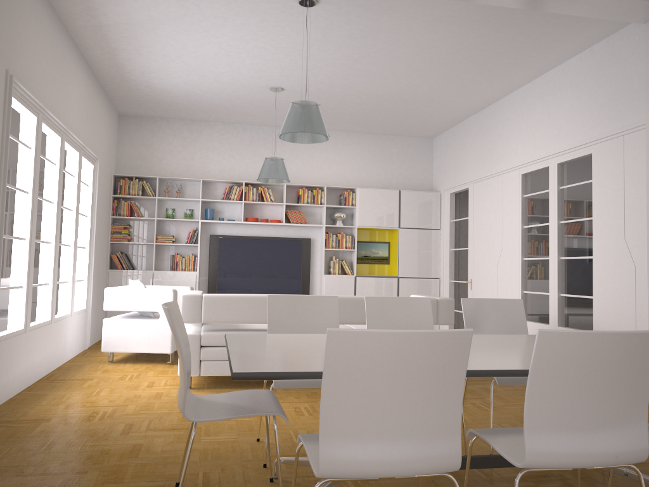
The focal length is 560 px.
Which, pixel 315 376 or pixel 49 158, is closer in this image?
pixel 315 376

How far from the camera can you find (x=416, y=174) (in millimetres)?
9988

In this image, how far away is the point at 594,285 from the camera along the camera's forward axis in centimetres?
569

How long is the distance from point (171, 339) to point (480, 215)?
4.66 m

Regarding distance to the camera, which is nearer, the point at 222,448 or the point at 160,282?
the point at 222,448

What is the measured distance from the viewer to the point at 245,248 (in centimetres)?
916

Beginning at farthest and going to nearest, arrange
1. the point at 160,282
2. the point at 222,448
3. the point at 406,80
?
1. the point at 160,282
2. the point at 406,80
3. the point at 222,448

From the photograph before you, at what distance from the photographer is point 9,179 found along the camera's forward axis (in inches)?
176

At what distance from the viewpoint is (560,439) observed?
1.88 m

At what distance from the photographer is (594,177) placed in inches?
227

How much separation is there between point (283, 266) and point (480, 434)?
7.20 m

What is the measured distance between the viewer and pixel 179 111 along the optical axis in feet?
28.8

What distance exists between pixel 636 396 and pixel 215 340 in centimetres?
376

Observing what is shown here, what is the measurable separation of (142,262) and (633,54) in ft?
23.5

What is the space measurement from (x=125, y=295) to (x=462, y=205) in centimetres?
575

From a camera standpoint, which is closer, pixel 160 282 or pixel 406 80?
pixel 406 80

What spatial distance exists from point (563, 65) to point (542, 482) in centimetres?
490

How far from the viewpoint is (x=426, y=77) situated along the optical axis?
693cm

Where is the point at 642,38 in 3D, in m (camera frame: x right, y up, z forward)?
(2.93, 1.77, 5.17)

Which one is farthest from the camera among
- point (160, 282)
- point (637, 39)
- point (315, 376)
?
point (160, 282)

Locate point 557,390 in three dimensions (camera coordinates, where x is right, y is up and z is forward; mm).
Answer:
(777, -531, 1875)

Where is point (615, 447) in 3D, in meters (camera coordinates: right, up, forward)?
(0.99, -0.73, 1.91)

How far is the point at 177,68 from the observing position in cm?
684
